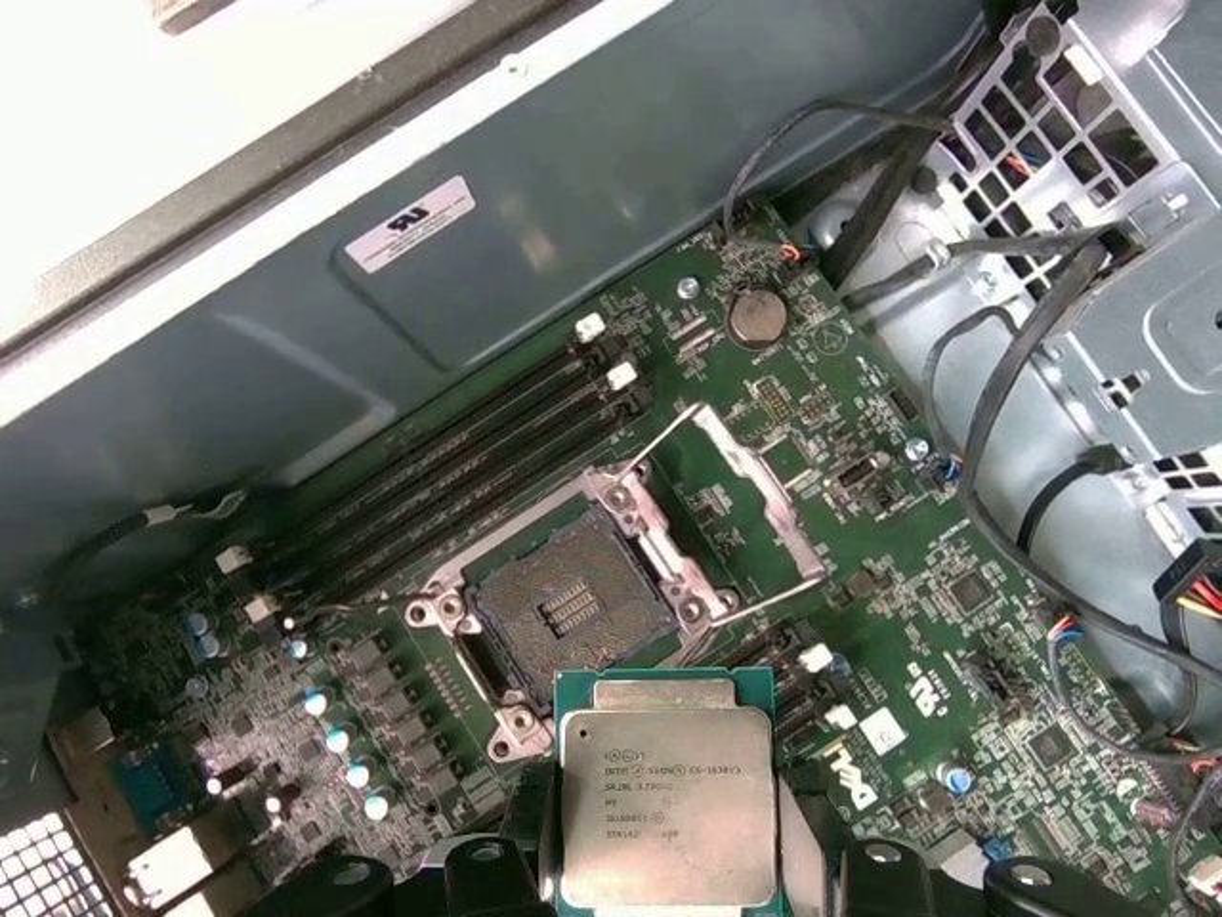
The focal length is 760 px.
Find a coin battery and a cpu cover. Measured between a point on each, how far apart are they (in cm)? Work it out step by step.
Coin battery: at (758, 318), depth ≈ 27.1 cm
Cpu cover: at (772, 499), depth ≈ 26.8 cm
Offset across the image ≈ 6.5 cm
Depth offset = 27.1 − 26.8 = 0.3 cm
Straight-line distance = √(offset across the image² + depth offset²) = √(6.5² + 0.3²) = 6.5 cm
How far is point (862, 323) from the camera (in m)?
0.29
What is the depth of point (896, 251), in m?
0.29
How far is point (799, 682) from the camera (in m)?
0.26
